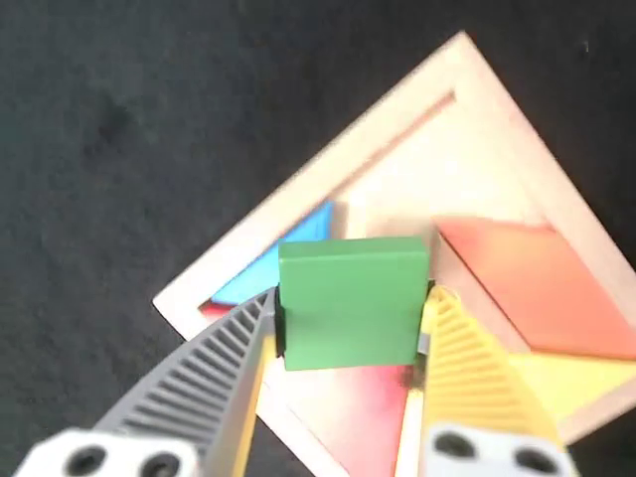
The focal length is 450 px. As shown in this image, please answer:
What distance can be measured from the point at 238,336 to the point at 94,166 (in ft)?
0.24

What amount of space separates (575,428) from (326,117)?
126mm

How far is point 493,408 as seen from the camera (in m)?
0.08

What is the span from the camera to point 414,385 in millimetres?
148

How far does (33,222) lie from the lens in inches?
5.81

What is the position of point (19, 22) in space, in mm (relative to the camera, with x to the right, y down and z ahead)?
(-83, -61, 131)

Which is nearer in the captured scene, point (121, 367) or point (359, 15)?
point (359, 15)

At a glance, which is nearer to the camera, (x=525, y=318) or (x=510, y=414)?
(x=510, y=414)

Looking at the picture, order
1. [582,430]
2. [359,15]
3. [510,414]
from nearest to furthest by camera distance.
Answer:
[510,414] < [359,15] < [582,430]

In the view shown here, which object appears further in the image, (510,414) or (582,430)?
(582,430)

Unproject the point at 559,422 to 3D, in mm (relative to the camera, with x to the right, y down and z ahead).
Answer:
(80, 60, 143)

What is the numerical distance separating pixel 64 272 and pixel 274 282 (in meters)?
0.07

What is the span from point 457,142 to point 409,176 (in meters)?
0.02

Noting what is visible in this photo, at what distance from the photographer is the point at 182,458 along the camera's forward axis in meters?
0.07

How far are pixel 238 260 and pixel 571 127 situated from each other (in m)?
0.10

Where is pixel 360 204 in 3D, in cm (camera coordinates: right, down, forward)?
(1.6, -0.8, 13.4)

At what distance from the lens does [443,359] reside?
9.8cm

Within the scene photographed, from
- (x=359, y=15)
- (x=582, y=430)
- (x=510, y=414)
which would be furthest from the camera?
(x=582, y=430)

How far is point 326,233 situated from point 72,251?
0.08m

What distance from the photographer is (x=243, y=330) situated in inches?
4.24

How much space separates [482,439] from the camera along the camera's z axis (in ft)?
0.24

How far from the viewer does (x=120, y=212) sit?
143mm

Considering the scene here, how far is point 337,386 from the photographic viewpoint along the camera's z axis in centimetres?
15.1
